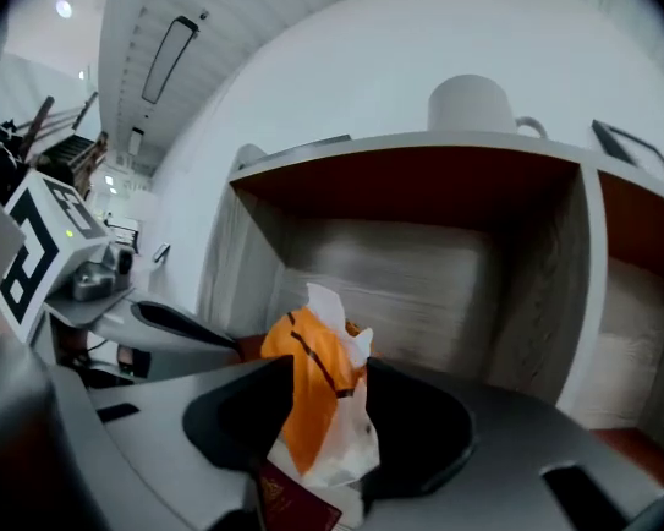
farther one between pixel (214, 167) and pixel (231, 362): pixel (214, 167)
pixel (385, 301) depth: 22 centimetres
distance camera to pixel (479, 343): 16 centimetres
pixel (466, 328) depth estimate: 17 centimetres
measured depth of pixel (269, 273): 28 centimetres
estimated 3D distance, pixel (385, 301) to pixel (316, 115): 40 centimetres
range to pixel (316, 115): 34 centimetres
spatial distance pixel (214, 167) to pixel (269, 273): 62 centimetres
